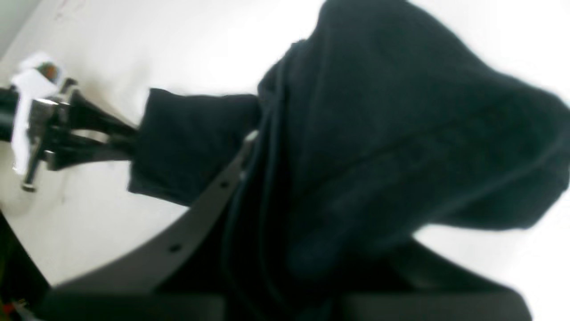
<question>Depth of the point at 112,172 from the viewer in inches? A rough figure will do. Don't use digits.</question>
<answer>fourteen inches</answer>
<question>Checking: how far is the point at 286,30 from my camera right now in inches? A rough figure will do. Don't use digits.</question>
<answer>thirteen inches</answer>
<question>Looking at this photo, what's the depth of the point at 150,221 in inches? A rough figure will do. Don't use digits.</question>
<answer>twelve inches</answer>
